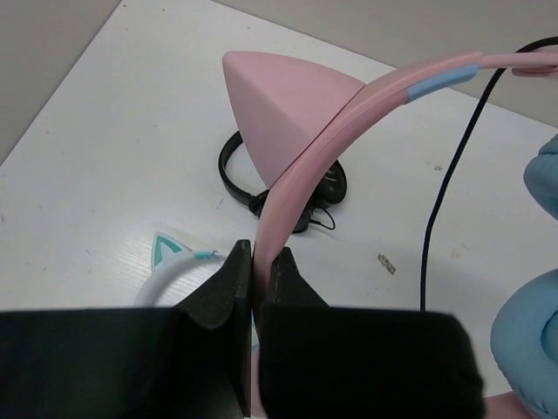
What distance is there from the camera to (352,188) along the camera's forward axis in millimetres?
486

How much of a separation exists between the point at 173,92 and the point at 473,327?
1.758ft

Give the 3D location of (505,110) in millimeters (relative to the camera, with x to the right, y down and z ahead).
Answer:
(357, -161, 535)

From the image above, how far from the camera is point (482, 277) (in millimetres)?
456

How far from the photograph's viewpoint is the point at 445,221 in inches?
18.80

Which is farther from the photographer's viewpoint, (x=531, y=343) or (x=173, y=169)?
(x=173, y=169)

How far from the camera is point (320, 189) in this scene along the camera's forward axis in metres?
0.430

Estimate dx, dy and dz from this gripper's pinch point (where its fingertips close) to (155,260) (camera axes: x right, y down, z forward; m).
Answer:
(-0.144, 0.042, 0.267)

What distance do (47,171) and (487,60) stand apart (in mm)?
536

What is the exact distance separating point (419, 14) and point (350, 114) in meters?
0.449

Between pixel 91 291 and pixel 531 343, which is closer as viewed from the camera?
pixel 531 343

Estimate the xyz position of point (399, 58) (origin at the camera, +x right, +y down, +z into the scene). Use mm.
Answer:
(189, -241, 533)

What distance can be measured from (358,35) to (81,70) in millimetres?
431

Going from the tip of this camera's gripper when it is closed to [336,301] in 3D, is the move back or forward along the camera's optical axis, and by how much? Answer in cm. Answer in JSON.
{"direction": "forward", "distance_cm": 29.0}

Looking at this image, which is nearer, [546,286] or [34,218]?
[546,286]

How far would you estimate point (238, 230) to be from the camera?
461mm

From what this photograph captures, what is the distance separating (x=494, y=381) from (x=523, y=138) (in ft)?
1.170

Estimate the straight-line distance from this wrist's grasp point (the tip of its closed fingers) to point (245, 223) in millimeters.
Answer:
317

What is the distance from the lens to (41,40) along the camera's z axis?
0.470 meters

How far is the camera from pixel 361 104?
0.351ft

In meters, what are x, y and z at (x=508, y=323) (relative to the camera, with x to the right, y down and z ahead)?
(0.109, 0.052, 0.160)

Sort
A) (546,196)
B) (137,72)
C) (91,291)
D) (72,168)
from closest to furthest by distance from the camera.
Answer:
1. (546,196)
2. (91,291)
3. (72,168)
4. (137,72)

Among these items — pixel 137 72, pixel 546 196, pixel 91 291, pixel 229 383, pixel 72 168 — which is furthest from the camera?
pixel 137 72

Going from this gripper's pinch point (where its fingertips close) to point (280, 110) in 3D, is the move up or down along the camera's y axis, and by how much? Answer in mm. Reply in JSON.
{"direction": "up", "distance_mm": 50}

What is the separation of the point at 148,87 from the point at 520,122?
58.0cm

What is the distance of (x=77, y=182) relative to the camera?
1.545ft

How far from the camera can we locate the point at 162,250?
16.54 inches
